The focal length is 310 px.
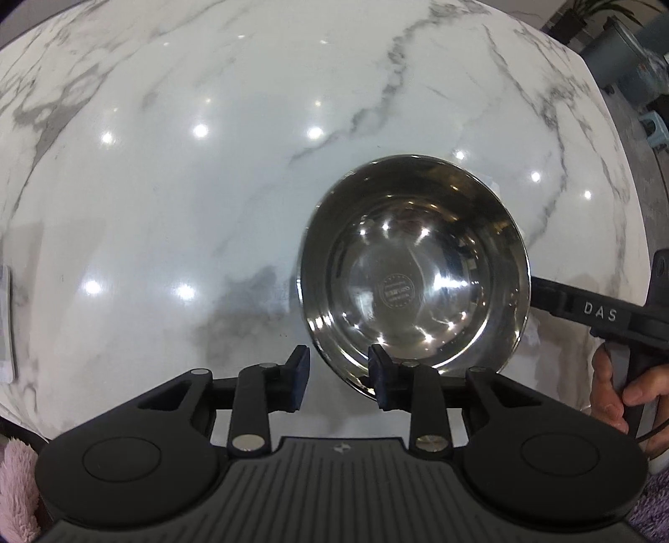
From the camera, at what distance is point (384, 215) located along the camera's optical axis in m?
0.162

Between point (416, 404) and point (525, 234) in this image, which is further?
point (525, 234)

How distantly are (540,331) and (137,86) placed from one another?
432mm

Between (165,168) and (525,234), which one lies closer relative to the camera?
(165,168)

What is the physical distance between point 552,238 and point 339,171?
0.688 ft

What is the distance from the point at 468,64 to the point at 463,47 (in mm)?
33

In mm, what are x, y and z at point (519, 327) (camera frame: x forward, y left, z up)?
(150, -98, -26)

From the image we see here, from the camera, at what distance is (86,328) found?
17.6 cm

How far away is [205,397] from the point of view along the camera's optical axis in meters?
0.081

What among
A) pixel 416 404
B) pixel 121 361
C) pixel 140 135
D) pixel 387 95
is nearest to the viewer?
pixel 416 404

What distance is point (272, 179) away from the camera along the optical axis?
0.695 feet

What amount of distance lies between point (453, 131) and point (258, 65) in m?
0.184

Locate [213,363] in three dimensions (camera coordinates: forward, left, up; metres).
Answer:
(0.191, 0.084, -0.056)

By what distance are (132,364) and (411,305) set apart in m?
0.194

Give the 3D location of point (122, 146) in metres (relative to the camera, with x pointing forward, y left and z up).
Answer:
(0.196, 0.181, 0.110)

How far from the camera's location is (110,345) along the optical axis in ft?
0.584

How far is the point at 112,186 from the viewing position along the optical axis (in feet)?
0.626

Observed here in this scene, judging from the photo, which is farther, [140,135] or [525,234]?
[525,234]

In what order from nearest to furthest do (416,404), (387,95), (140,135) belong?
(416,404) → (140,135) → (387,95)

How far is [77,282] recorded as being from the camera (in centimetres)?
17.8

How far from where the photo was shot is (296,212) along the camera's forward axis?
0.212m

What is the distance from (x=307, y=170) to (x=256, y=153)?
0.042 meters

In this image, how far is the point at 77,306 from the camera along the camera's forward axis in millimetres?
176
